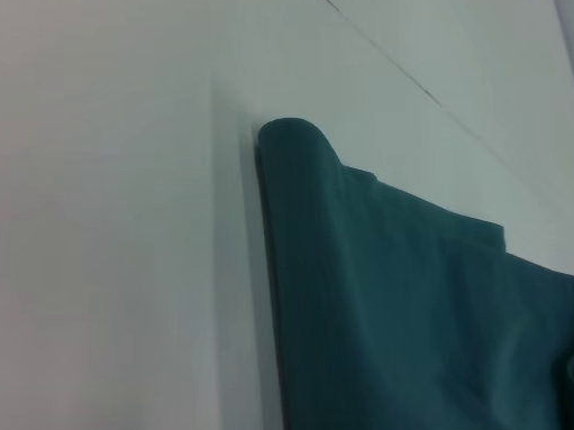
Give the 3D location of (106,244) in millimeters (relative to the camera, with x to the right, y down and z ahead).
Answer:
(-53, 9, 202)

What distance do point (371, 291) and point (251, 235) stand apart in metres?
0.07

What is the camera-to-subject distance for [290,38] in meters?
0.33

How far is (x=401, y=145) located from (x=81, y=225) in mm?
242

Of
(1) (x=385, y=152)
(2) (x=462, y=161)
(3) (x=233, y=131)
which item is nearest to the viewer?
(3) (x=233, y=131)

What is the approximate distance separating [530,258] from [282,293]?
1.081 ft

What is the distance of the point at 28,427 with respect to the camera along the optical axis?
0.17 meters

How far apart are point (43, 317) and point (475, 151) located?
0.39 meters

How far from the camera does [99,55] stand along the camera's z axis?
22.5 centimetres

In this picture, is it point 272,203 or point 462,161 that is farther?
point 462,161

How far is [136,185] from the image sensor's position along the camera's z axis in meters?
0.22

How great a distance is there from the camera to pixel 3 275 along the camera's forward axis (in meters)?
0.17

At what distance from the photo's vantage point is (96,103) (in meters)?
0.22

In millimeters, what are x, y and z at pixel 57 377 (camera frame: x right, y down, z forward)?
(-58, 41, 176)

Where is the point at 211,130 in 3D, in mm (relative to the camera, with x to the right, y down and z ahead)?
(-29, -32, 259)

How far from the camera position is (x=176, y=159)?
0.24m

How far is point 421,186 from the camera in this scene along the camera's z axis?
403 millimetres

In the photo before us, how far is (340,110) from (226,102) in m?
0.09

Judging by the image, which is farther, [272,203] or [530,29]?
[530,29]

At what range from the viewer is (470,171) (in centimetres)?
48.0

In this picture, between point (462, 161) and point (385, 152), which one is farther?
point (462, 161)

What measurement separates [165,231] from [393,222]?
0.15 metres

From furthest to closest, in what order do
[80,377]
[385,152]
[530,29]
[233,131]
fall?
[530,29] → [385,152] → [233,131] → [80,377]
